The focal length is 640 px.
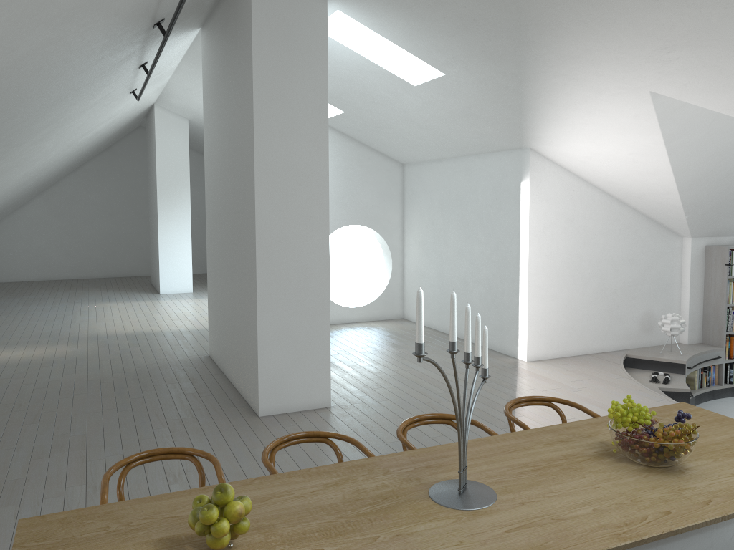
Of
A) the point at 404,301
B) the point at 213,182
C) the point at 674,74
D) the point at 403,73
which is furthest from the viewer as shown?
the point at 404,301

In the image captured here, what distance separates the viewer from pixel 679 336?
8.85 meters

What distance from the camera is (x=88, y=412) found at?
5956mm

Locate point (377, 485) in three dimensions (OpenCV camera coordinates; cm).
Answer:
(4, 93, 257)

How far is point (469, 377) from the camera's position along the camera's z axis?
23.3ft

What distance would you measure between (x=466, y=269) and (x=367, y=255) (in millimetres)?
9199

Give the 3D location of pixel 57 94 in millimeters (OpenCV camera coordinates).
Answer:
(-2895, -1509, 5948)

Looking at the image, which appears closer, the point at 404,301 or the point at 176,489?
the point at 176,489

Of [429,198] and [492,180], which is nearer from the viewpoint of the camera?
[492,180]

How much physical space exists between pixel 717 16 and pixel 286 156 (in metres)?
3.47

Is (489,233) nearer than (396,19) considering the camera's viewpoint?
No

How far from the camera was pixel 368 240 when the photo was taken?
1806cm

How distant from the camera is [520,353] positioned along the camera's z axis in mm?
7923

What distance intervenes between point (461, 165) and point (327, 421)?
466cm

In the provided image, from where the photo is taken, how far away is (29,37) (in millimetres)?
3779

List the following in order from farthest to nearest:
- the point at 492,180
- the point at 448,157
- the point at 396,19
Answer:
the point at 448,157
the point at 492,180
the point at 396,19

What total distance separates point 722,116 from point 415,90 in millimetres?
3115

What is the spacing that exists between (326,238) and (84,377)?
3448 mm

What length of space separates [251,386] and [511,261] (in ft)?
12.2

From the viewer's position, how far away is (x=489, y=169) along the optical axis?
27.6 ft

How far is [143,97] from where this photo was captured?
1112cm

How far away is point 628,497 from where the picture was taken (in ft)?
8.03

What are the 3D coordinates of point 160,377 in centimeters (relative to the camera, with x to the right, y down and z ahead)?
(-232, 138, 717)
